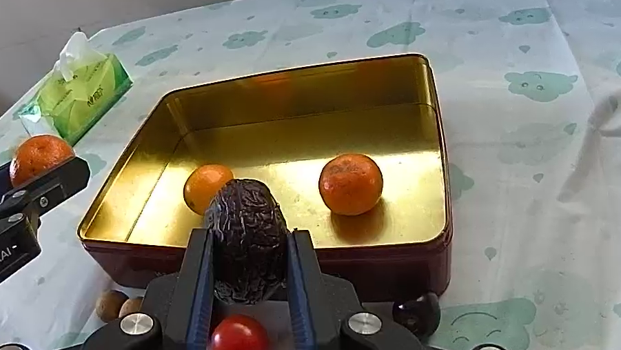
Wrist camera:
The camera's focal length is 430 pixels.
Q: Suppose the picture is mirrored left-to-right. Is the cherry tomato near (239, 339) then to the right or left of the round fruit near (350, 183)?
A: Right
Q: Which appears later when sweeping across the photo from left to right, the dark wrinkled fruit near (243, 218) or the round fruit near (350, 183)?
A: The round fruit
